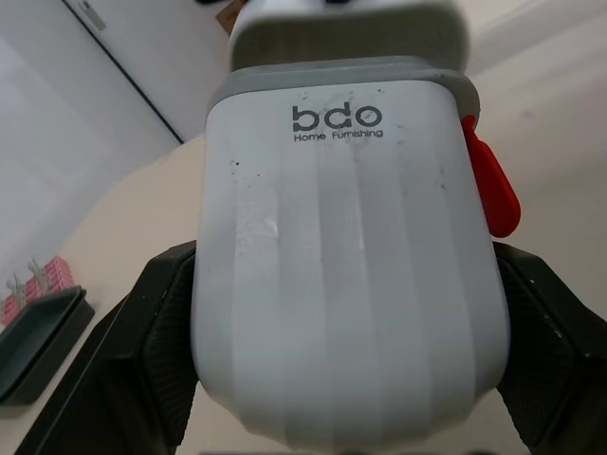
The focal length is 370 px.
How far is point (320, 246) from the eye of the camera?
0.218 ft

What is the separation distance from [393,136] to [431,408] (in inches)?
1.96

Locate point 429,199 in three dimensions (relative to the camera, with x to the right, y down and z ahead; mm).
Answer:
(23, -5, 70)

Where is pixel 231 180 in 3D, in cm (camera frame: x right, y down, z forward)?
(-1.5, -0.9, 7.5)

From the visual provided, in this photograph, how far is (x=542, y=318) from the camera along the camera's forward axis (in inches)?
2.47

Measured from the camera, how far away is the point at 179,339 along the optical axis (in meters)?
0.07

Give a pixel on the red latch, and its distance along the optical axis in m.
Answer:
(488, 185), 0.084 m

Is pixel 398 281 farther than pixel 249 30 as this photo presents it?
No

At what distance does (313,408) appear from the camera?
0.06 metres

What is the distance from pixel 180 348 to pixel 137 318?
12mm

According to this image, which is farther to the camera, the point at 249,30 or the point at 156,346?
the point at 249,30

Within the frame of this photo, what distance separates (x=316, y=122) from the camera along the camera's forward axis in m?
0.08

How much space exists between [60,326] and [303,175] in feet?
1.21

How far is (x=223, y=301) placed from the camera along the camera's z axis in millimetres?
66

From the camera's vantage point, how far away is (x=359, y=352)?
0.06 metres

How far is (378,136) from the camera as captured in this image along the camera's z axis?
7.4 centimetres

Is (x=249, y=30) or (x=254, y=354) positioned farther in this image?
(x=249, y=30)
